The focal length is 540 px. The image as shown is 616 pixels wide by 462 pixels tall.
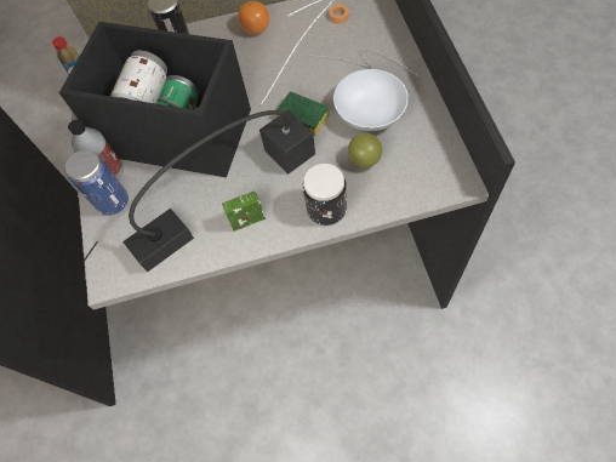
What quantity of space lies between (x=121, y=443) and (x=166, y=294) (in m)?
0.508

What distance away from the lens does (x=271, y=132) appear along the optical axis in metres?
1.186

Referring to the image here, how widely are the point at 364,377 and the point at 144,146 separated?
102.8 centimetres

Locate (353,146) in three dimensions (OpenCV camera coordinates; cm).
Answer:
(10.1, -18.6, 117.8)

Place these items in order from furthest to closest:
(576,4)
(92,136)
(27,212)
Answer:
(576,4) → (27,212) → (92,136)

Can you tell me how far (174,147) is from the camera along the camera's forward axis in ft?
3.868

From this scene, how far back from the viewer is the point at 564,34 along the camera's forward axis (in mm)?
2365

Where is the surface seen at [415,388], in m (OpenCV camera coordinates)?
(0.352, 0.516, 1.730)

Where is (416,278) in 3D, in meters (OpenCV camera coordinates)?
(0.390, 0.170, 1.902)

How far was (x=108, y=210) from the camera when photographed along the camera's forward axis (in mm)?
1197

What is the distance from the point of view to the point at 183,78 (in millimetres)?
1222

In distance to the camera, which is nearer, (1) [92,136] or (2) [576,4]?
(1) [92,136]

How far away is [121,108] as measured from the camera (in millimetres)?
1094

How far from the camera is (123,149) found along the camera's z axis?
1245 mm

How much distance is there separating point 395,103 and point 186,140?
49.9 cm

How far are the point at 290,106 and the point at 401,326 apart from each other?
2.976 ft

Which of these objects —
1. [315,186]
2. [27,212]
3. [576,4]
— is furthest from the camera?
[576,4]

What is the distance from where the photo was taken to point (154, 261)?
3.732ft

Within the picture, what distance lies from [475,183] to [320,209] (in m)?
0.365

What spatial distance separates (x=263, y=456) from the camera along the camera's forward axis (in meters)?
1.678

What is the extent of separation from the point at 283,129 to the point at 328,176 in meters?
0.177

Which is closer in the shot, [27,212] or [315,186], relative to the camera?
[315,186]
